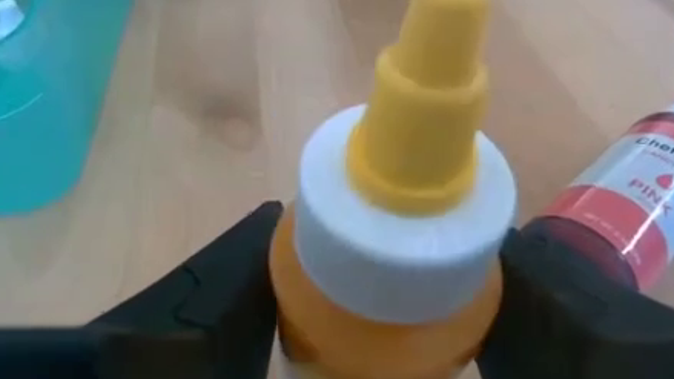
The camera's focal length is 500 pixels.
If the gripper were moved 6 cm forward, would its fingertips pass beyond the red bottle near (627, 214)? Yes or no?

Yes.

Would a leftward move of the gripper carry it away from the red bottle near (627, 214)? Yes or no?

Yes.

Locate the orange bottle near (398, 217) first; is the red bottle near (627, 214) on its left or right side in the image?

Right.

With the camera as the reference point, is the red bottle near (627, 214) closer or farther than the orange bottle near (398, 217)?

Farther.

